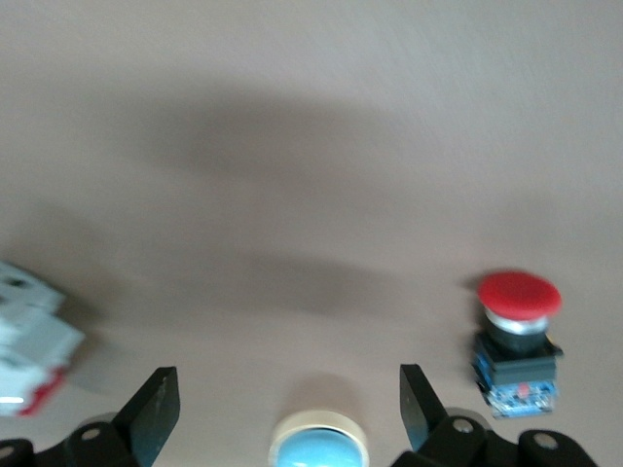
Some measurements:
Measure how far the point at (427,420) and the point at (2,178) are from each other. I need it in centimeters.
about 23.4 cm
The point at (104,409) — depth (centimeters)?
about 25.4 cm
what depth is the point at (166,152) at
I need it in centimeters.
about 19.1 cm
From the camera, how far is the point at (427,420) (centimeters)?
about 11.4 cm
